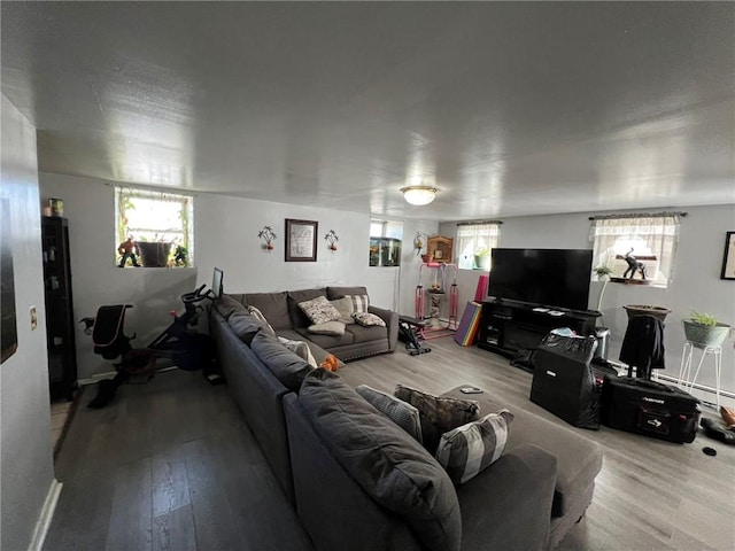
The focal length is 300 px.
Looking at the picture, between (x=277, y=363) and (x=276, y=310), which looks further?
(x=276, y=310)

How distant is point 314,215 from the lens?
15.6ft

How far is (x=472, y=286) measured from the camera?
592cm

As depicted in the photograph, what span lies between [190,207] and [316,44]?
348 cm

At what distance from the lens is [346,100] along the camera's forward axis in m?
1.31

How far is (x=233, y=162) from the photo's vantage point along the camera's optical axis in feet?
7.75

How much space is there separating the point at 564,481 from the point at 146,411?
3.19 meters

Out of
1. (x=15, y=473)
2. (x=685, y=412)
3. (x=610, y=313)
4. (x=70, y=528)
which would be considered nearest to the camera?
(x=15, y=473)

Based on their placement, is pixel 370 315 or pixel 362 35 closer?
pixel 362 35

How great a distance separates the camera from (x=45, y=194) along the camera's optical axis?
9.68 ft

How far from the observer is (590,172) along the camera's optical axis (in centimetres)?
230

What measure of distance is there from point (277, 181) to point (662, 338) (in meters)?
4.25

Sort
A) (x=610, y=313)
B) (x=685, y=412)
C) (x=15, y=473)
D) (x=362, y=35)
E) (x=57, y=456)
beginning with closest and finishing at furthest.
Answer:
(x=362, y=35) → (x=15, y=473) → (x=57, y=456) → (x=685, y=412) → (x=610, y=313)

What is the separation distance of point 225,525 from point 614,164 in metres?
3.28

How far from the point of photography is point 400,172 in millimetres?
2475

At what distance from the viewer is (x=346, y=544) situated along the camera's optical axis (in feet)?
3.58

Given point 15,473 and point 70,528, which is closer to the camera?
point 15,473

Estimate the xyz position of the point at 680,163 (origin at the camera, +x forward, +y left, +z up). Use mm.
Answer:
(2006, -2069, 740)

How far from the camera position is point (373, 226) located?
18.9 feet

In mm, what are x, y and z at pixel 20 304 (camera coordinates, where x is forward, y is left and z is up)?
(1396, 1599, -135)

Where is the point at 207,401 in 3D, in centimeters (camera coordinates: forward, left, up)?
(292, 154, -121)

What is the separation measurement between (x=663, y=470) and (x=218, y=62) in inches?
144

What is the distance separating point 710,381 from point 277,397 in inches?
191
